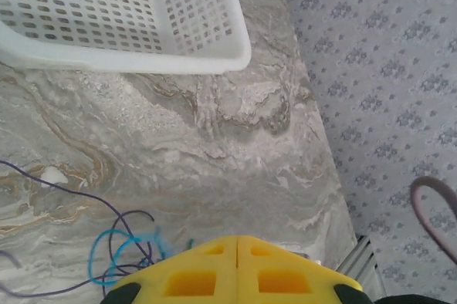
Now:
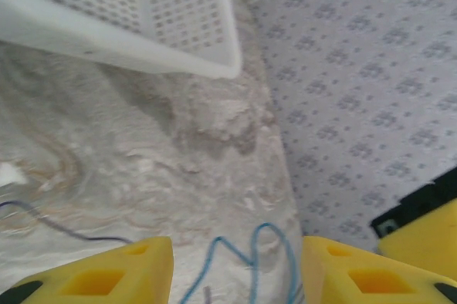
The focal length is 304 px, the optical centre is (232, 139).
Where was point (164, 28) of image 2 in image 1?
[179, 25]
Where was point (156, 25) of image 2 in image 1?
[172, 24]
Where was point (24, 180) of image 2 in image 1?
[65, 180]
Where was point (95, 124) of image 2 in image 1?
[121, 126]
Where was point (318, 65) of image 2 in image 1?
[356, 32]
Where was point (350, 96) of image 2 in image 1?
[394, 61]
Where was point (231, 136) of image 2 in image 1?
[260, 118]
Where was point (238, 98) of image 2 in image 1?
[267, 79]
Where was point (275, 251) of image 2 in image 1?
[314, 226]
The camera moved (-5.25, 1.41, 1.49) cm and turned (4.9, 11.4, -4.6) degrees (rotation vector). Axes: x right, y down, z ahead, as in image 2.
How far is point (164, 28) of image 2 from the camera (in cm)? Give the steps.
In image 1: (179, 25)
Lens distortion: small
Without the rotation = (179, 25) rotated by (-4.9, -11.4, 4.6) degrees = (125, 42)
Parallax in x = 125 − 164 = -39 px
Pixels from centre = 125 − 232 = -107 px
Depth = (focal length × move right − pixels from centre × move ahead) ÷ parallax = (304 × (-5.25) − (-107) × 1.49) ÷ (-39) = (-1596 − (-159.43)) ÷ (-39) = -1436.57 ÷ (-39) = 36.8 cm
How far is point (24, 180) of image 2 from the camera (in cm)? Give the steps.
In image 1: (65, 180)
Lens distortion: small
Without the rotation = (65, 180) rotated by (-4.9, -11.4, 4.6) degrees = (-33, 197)
Parallax in x = -33 − 24 = -57 px
Pixels from centre = -33 − 232 = -265 px
Depth = (focal length × move right − pixels from centre × move ahead) ÷ parallax = (304 × (-5.25) − (-265) × 1.49) ÷ (-57) = (-1596 − (-394.85)) ÷ (-57) = -1201.15 ÷ (-57) = 21.1 cm
